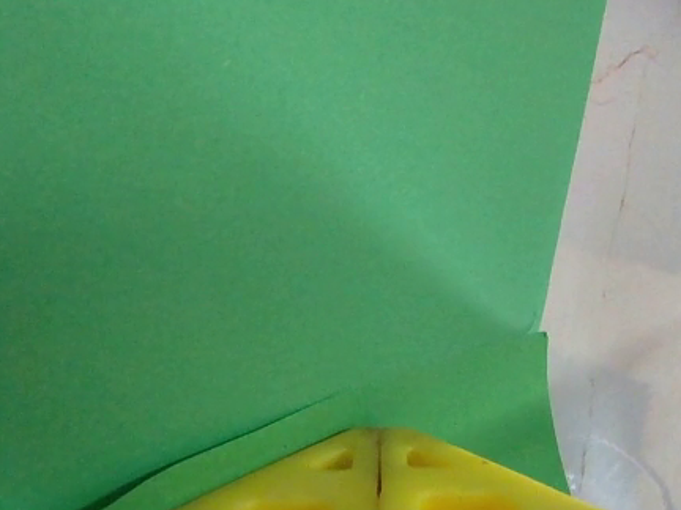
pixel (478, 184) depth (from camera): 3.9 in
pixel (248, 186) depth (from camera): 2.7 in
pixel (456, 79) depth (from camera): 3.5 in
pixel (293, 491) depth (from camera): 2.9 in
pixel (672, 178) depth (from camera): 6.6 in
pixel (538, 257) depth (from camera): 4.8 in
